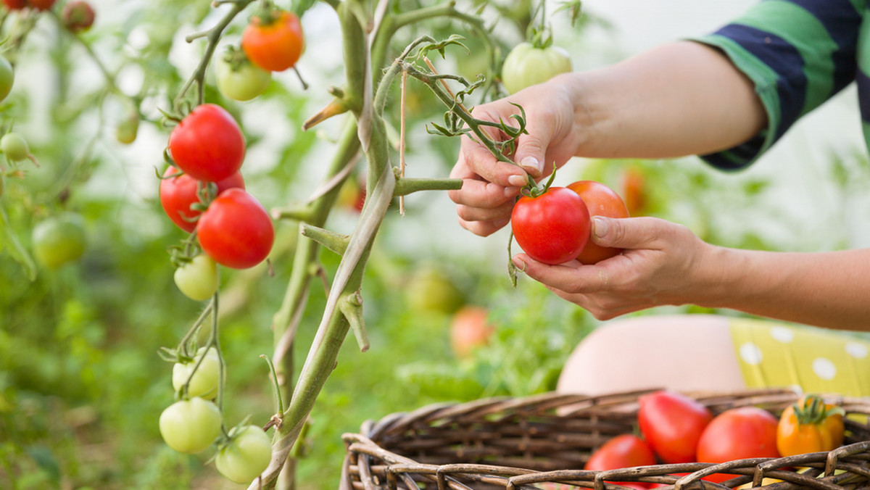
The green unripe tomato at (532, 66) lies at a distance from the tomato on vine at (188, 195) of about 32.4 cm.
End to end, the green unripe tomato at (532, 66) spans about 6.0 cm.
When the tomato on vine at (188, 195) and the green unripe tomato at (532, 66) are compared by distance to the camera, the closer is the tomato on vine.
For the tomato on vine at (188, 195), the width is 5.7 cm.
